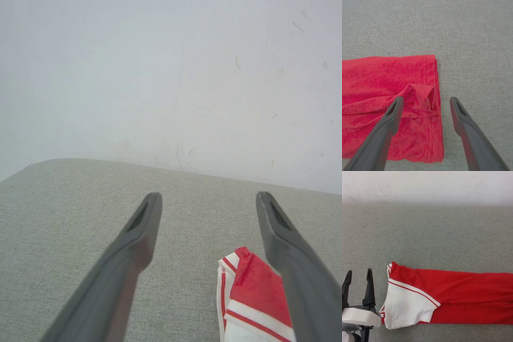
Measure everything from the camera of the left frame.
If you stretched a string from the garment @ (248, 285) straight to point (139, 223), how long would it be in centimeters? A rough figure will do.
around 16 centimetres
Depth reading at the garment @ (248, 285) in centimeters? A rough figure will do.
around 20 centimetres
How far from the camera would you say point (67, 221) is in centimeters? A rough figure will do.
around 34 centimetres
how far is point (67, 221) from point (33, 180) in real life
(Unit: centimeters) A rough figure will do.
around 16 centimetres
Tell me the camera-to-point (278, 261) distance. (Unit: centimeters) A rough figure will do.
around 7 centimetres
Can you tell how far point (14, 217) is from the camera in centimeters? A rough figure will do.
around 36 centimetres
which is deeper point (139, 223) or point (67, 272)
point (67, 272)
